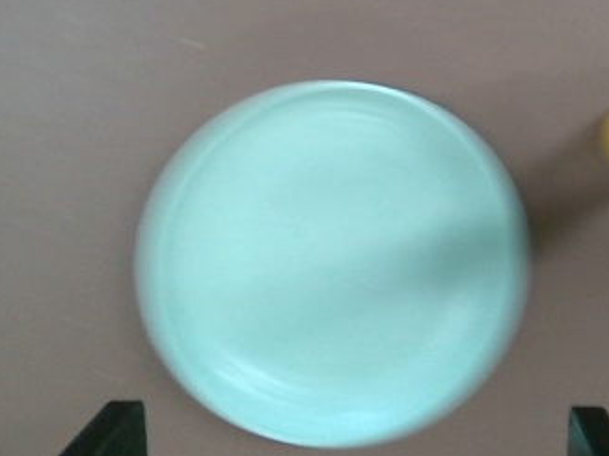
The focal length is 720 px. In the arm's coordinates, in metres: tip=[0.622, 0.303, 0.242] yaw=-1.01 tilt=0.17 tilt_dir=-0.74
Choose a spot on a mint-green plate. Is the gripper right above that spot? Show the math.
Mint-green plate: at (330, 259)
Where the gripper would land: (320, 238)
Gap right in the picture ≈ 0.006 m
Gap up in the picture ≈ -0.012 m
Picture right, in the arm's axes = (cos(yaw), sin(yaw)) = (cos(-1.01), sin(-1.01)) = (0.532, -0.847)
Picture up, in the arm's axes = (-sin(yaw), cos(yaw)) = (0.847, 0.532)
Move = gap right · picture right + gap up · picture up = 0.006 · (0.532, -0.847) + (-0.012) · (0.847, 0.532) = (-0.007, -0.011) m
New position = tip + move = (0.622, 0.303) + (-0.007, -0.011) = (0.615, 0.292) m
Distance to move = √((-0.007)² + (-0.011)²) = 0.013 m
Lined up (within 0.02 m)? 0.013 < 0.02, so yes
